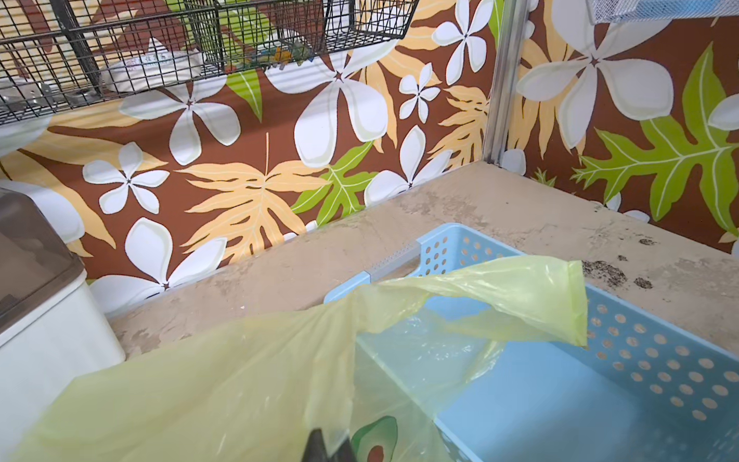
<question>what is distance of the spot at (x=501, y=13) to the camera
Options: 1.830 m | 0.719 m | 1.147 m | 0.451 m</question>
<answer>0.719 m</answer>
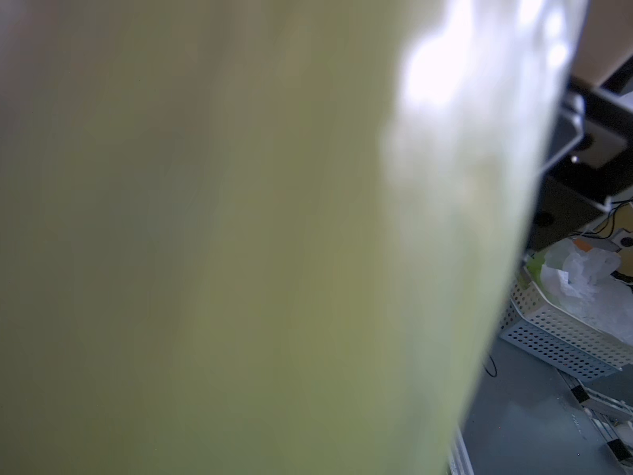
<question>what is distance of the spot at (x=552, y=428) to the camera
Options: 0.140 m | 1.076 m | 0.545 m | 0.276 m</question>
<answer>0.545 m</answer>
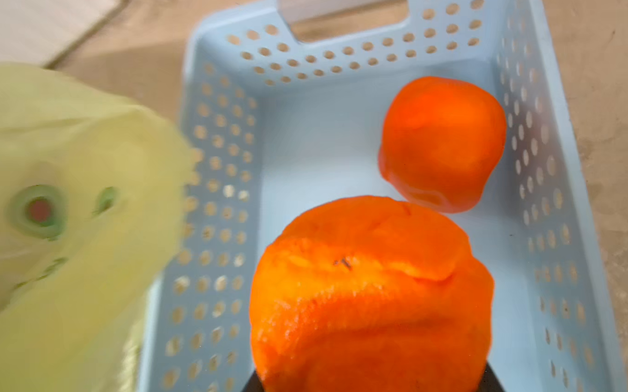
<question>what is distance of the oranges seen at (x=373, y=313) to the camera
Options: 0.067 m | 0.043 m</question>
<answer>0.067 m</answer>
